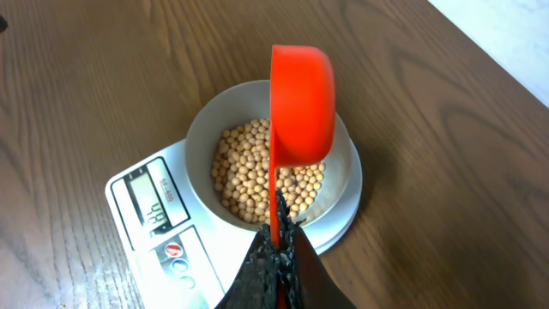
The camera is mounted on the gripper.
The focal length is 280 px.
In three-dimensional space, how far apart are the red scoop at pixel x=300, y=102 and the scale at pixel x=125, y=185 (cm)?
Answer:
21.7 centimetres
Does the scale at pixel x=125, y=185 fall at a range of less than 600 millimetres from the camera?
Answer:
Yes
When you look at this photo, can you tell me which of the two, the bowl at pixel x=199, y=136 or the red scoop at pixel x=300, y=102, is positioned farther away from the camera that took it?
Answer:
The bowl
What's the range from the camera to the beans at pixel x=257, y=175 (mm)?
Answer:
220 millimetres
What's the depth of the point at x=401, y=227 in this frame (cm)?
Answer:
26.2 centimetres
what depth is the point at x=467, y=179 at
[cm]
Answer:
28.2 centimetres
